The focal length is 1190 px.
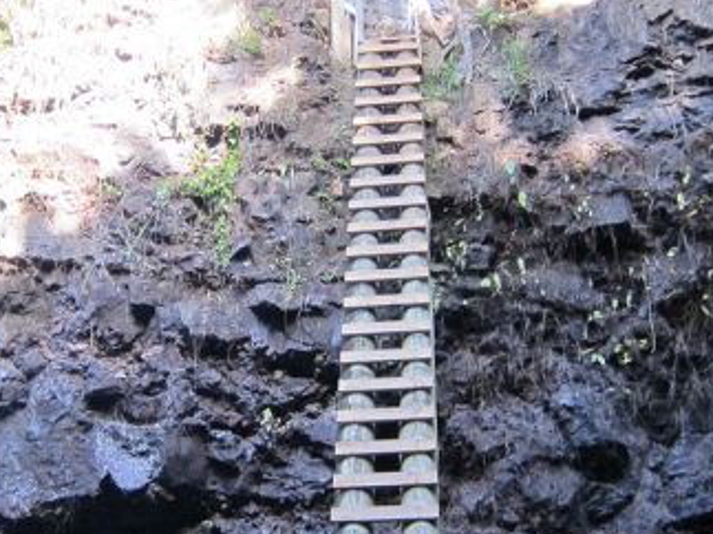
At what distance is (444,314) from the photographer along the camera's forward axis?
937 cm

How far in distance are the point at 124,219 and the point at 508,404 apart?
3.61m

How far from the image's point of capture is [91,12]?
11.7 m

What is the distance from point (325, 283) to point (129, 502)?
2.40 meters

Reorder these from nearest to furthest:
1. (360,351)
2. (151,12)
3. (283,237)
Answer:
(360,351), (283,237), (151,12)

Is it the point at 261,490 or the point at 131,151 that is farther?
the point at 131,151

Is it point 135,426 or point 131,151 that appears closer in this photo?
point 135,426

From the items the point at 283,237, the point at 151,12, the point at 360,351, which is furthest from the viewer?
the point at 151,12

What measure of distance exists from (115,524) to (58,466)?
1.89ft

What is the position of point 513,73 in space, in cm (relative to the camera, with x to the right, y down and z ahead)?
(140, -174, 1089)

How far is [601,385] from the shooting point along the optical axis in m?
8.88

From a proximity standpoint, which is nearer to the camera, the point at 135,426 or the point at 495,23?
the point at 135,426

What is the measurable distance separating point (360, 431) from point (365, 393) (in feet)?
1.57

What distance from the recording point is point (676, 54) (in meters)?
10.5

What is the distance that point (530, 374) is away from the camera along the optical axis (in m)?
9.02

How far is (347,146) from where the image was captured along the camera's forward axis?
35.0ft

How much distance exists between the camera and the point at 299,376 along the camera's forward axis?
8.98 meters

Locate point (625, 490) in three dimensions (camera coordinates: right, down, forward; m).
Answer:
(1.89, 1.58, 8.41)

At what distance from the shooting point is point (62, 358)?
29.2 ft

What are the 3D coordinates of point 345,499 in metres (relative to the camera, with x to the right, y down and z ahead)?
(-0.07, 1.46, 7.39)

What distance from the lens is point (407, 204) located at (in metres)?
9.48

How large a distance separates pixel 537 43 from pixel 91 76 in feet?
13.7

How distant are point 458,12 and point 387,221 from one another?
3.12m
